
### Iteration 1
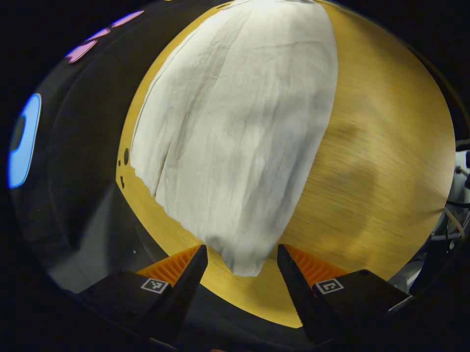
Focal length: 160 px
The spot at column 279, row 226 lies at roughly 12.7 centimetres from the camera.
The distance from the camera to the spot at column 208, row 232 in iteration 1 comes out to 16.7 centimetres.

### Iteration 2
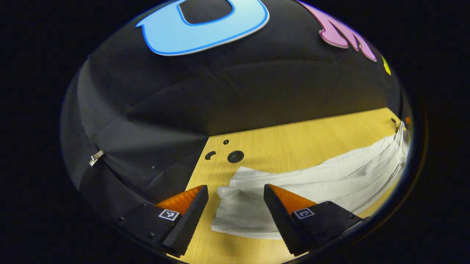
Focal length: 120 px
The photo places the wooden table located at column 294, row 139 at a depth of 34.1 centimetres.
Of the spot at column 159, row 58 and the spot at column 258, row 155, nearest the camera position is the spot at column 159, row 58.
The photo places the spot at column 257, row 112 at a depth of 34.3 centimetres.
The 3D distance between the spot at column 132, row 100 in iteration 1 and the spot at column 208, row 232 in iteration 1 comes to 51.5 centimetres.
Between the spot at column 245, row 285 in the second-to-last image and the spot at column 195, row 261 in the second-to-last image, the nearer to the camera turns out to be the spot at column 195, row 261 in the second-to-last image.
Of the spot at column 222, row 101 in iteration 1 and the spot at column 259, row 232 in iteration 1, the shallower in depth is the spot at column 259, row 232 in iteration 1.
